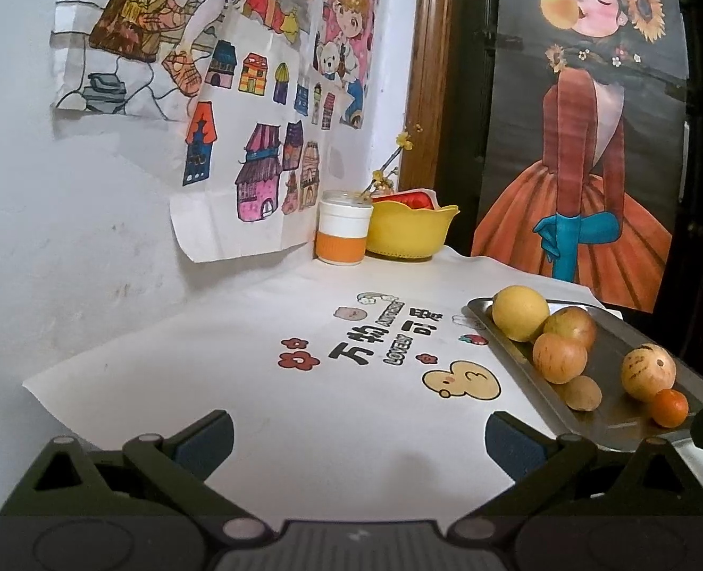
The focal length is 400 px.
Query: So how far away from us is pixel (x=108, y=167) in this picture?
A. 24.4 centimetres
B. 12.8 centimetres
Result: A. 24.4 centimetres
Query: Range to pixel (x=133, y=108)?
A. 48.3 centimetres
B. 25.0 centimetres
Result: B. 25.0 centimetres
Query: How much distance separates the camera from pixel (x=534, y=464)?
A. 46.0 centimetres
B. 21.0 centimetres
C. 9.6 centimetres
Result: C. 9.6 centimetres
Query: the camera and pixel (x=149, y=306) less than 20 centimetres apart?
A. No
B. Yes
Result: A. No
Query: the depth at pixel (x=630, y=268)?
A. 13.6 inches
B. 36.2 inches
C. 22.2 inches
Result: B. 36.2 inches
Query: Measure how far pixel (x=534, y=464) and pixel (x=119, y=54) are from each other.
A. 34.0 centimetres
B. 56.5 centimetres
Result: A. 34.0 centimetres
